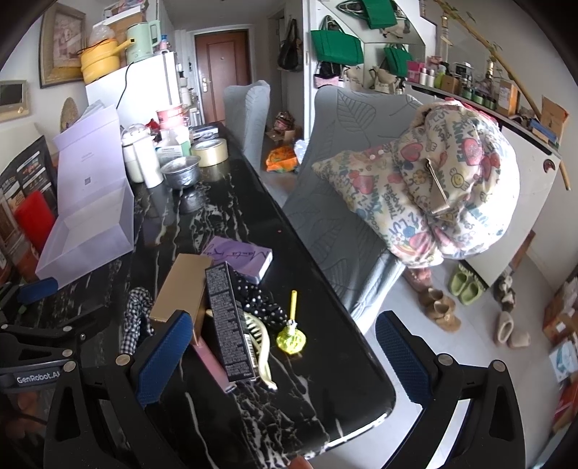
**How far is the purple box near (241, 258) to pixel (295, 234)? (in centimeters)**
Approx. 9.9 cm.

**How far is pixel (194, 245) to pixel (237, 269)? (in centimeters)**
Approx. 10.3 cm.

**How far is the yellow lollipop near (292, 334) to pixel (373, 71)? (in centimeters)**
Approx. 250.6 cm.

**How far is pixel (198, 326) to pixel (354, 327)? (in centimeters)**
Approx. 16.1 cm.

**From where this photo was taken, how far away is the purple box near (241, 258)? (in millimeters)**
Approx. 276 mm.

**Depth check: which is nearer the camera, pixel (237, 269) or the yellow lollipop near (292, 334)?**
The yellow lollipop near (292, 334).

